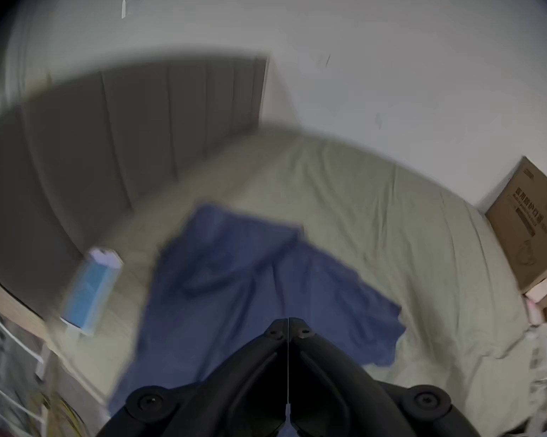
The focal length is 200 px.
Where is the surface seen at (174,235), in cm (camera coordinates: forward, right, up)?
(35.9, -19.3, -3.0)

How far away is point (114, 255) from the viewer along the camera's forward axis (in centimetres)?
30.1

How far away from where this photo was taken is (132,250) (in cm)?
32.0

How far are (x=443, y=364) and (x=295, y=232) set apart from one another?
41.7 centimetres

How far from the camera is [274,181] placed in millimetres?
535

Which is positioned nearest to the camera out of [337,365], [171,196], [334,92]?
[337,365]

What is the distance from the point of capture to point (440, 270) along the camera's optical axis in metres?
0.387

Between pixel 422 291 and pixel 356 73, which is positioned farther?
pixel 356 73

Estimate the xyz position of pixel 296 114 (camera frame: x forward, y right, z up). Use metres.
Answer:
(0.938, 0.108, 0.534)

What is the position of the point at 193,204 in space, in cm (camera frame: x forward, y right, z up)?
(42.9, -18.0, 3.3)

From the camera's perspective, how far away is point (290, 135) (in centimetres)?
83.1

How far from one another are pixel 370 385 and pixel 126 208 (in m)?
0.499

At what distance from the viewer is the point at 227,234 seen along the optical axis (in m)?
0.357

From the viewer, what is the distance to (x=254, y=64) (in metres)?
0.673

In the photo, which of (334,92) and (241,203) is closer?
(241,203)

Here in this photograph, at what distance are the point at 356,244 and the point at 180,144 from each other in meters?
0.505

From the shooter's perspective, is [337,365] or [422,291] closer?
[337,365]

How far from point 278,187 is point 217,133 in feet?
1.046

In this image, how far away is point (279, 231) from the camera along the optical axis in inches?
15.25

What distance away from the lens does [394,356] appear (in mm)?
238

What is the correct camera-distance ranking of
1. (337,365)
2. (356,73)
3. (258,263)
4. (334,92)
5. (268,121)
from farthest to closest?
1. (268,121)
2. (334,92)
3. (356,73)
4. (258,263)
5. (337,365)

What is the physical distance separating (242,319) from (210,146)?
0.556m

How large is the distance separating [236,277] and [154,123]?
37.4cm
